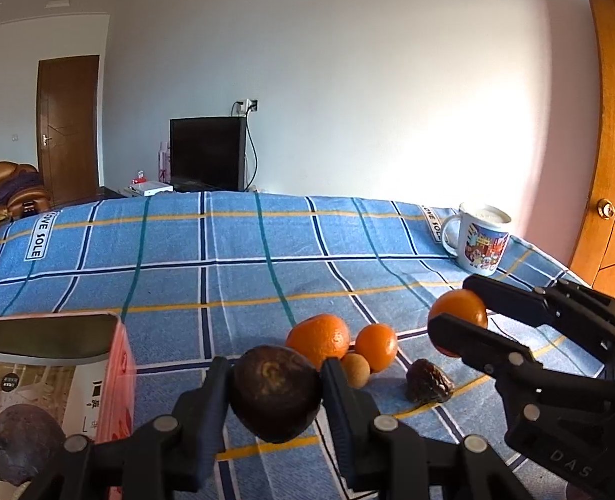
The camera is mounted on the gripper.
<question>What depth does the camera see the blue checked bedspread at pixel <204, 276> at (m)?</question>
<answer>0.319 metres</answer>
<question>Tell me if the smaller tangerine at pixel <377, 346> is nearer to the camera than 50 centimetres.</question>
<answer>Yep</answer>
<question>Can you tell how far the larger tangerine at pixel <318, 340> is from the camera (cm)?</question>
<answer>19.9 centimetres</answer>
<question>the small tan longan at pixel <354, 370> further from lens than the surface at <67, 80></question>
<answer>Nope</answer>
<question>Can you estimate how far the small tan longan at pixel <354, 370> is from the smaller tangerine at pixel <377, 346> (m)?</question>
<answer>0.030 metres</answer>
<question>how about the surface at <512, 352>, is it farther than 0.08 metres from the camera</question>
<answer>Yep</answer>
